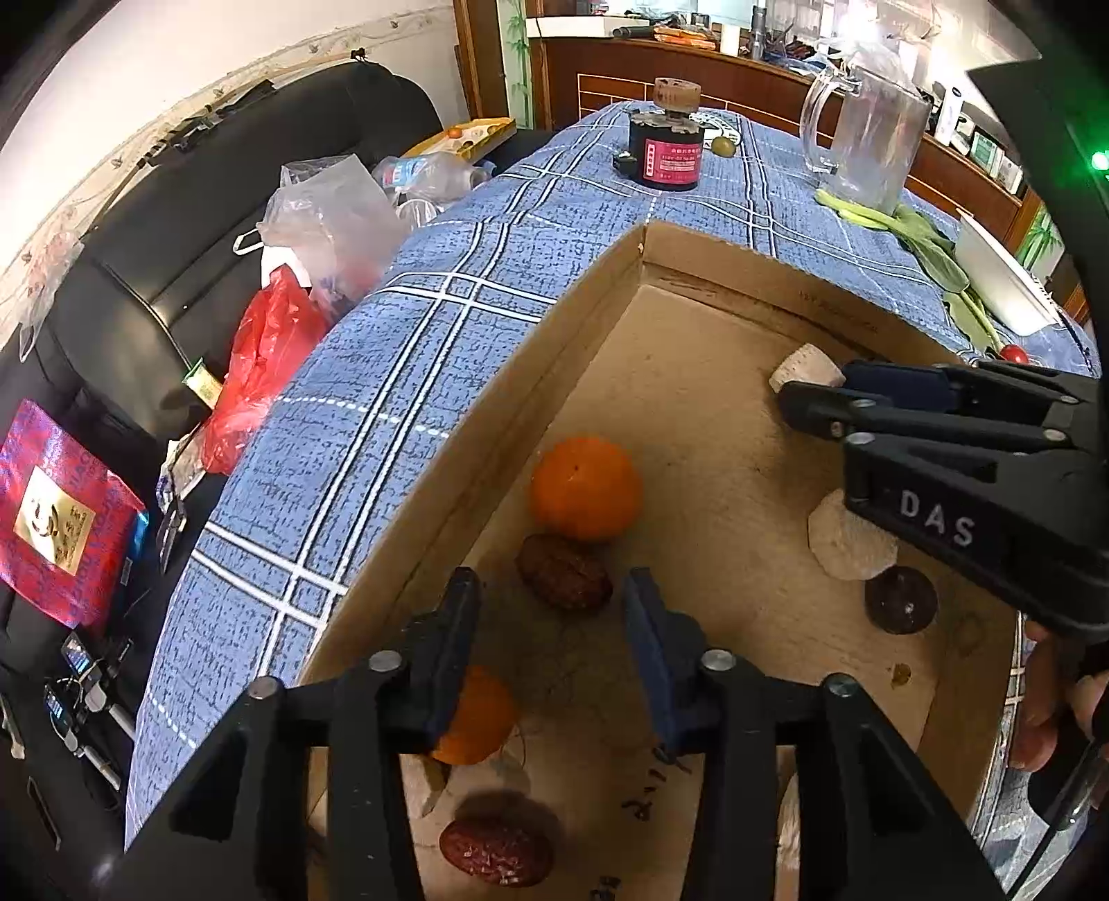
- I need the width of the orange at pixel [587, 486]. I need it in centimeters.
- 3.4 centimeters
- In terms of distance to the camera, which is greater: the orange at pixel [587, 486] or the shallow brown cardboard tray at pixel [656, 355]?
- the shallow brown cardboard tray
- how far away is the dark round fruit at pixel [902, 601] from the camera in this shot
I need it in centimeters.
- 10.2 centimeters
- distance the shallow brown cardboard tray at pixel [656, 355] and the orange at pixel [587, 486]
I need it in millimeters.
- 86 millimeters
